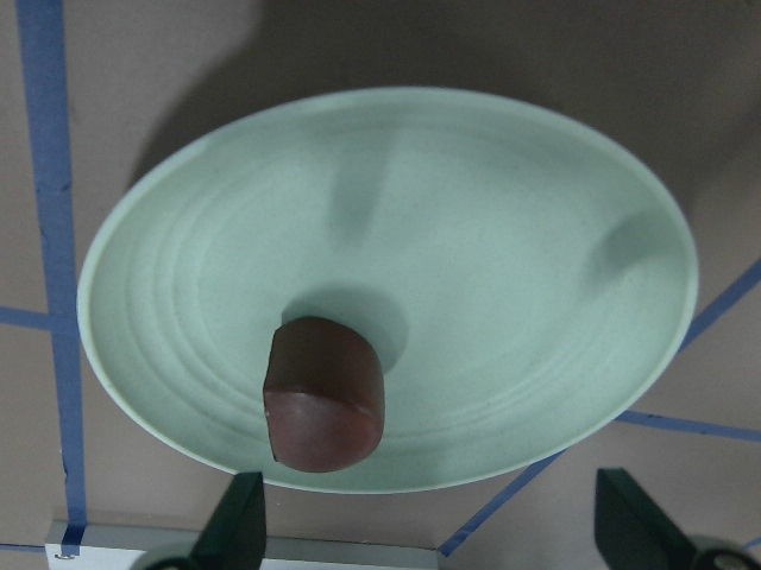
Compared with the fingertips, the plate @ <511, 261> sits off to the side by 3.1 cm right.
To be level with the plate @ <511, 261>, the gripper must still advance 3.4 cm.
